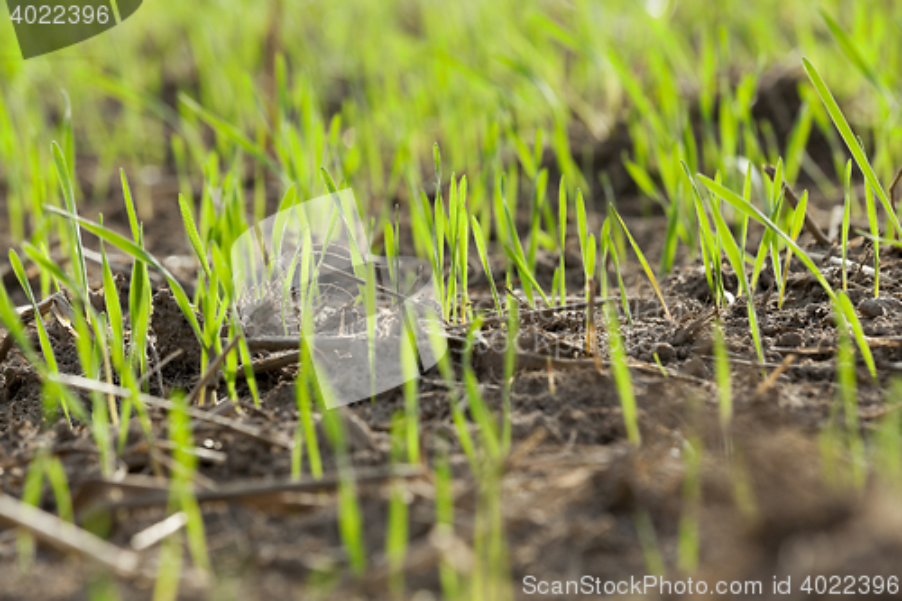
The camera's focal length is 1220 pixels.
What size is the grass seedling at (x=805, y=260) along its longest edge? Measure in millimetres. Around 100 millimetres, longest side.
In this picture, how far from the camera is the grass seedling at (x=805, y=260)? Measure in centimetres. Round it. Maybe 48 centimetres.
